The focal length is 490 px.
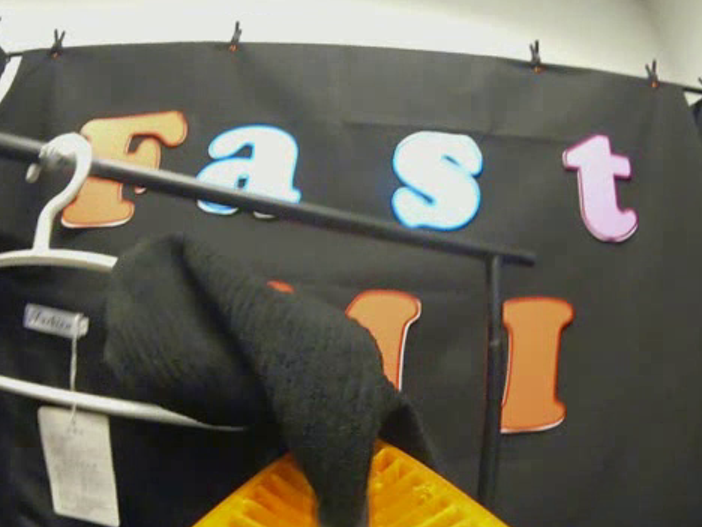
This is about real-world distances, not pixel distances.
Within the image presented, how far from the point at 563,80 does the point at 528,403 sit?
85.1 cm

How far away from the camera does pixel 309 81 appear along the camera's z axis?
1.07m

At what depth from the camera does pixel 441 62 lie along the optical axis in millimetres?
1072

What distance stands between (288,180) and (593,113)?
73.5 cm

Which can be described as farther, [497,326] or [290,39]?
[290,39]

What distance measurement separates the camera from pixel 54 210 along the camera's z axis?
27.8 cm

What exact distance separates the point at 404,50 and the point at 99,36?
955 millimetres

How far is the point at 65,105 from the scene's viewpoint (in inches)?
42.73

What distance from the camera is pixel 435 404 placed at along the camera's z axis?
80.8 centimetres

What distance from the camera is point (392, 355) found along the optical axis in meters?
0.85

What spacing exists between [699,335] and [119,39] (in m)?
1.78

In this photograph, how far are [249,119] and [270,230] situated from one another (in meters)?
0.32

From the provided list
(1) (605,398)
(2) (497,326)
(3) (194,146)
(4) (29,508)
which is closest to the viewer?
(4) (29,508)

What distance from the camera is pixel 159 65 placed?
3.651 feet

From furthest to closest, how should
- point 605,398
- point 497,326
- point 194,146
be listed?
1. point 194,146
2. point 605,398
3. point 497,326

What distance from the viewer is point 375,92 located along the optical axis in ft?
3.43

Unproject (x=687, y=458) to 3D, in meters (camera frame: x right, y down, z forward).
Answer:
(0.689, 0.483, 0.724)

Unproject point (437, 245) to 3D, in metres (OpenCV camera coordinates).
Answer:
(0.078, -0.017, 0.429)

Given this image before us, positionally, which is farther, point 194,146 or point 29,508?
point 194,146

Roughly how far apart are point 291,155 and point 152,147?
0.35 metres

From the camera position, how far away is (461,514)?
0.10 metres

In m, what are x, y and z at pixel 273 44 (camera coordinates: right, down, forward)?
(-0.201, -0.648, 1.123)

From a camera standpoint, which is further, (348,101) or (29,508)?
(348,101)
